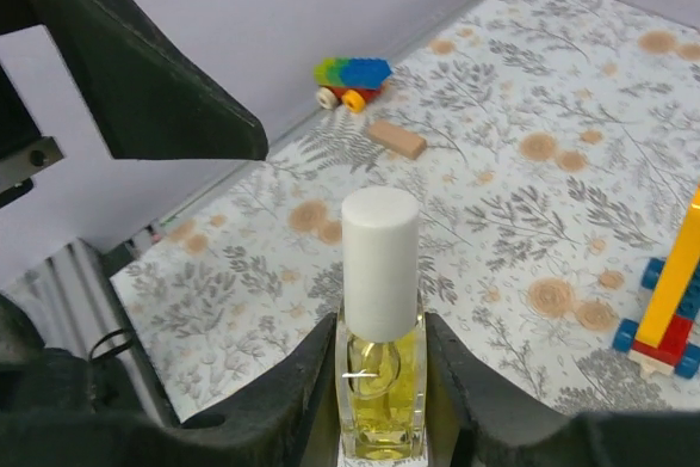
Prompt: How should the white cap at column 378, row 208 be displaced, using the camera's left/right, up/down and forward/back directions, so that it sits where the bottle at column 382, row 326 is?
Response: Right: 0.0 in, down: 0.9 in, forward: 0.4 in

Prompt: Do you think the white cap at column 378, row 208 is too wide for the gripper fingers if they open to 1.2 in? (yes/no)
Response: No

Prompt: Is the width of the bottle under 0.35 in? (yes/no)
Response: No

